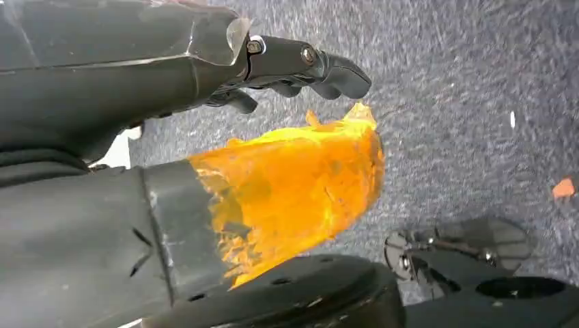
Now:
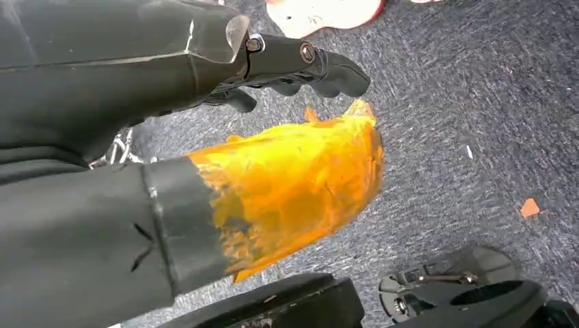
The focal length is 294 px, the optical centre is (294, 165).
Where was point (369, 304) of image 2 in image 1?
[372, 254]
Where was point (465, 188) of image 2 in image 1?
[498, 158]
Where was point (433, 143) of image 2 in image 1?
[473, 104]
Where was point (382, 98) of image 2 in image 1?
[427, 45]
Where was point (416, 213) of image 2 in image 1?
[438, 176]
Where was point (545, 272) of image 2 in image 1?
[560, 253]
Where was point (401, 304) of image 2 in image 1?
[406, 261]
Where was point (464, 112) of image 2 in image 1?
[519, 74]
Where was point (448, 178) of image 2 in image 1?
[481, 144]
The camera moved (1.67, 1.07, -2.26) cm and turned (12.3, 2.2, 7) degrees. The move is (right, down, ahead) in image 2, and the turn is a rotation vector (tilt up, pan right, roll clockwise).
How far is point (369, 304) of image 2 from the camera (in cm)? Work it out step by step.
Match in image 1: (372, 254)
Lens distortion: small
Without the rotation = (372, 254) rotated by (-12.3, -2.2, -7) degrees = (382, 317)
Disparity in x = 382 - 369 = 13 px
Pixels from centre = 382 - 294 = 88 px
Depth = (focal length * move right - pixels from centre * move ahead) / disparity = (294 * 1.67 - 88 * (-2.26)) / 13 = (490.98 - (-198.88)) / 13 = 689.86 / 13 = 53.1 cm
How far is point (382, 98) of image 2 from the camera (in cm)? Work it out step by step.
Match in image 1: (427, 45)
Lens distortion: small
Without the rotation = (427, 45) rotated by (-12.3, -2.2, -7) degrees = (395, 102)
Disparity in x = 395 - 382 = 13 px
Pixels from centre = 395 - 294 = 101 px
Depth = (focal length * move right - pixels from centre * move ahead) / disparity = (294 * 1.67 - 101 * (-2.26)) / 13 = (490.98 - (-228.26)) / 13 = 719.24 / 13 = 55.3 cm
